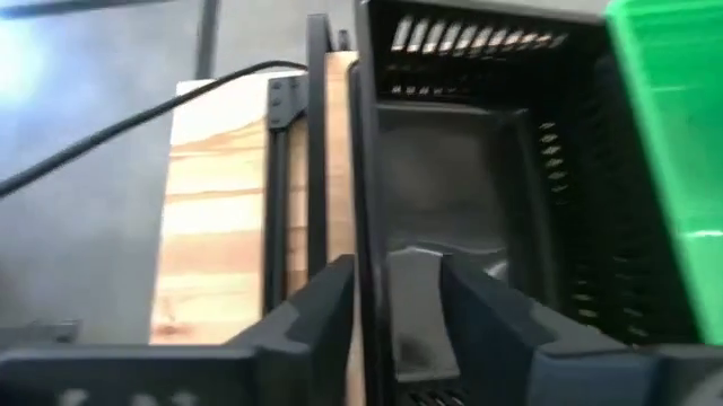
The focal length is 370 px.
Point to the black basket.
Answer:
(475,169)

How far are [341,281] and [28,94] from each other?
2.247m

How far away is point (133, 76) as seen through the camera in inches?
63.48

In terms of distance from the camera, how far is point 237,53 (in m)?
1.518

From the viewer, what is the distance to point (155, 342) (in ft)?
1.167

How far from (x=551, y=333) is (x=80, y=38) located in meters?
2.293

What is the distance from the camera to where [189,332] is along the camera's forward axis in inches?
14.02

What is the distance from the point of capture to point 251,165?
401mm

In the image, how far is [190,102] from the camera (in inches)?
16.98

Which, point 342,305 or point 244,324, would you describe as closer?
point 342,305

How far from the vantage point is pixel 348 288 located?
0.284 ft

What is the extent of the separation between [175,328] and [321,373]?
1.176ft

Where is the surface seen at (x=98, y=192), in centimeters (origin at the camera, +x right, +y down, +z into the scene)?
(-105.0, -5.8, 143.0)

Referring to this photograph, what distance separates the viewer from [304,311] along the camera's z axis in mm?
69

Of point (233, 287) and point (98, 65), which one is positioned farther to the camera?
point (98, 65)

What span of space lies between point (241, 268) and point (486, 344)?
333 mm

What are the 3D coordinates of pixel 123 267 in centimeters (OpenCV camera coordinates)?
(-88.4, 22.3, 133.0)

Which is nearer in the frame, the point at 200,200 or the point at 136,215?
the point at 200,200
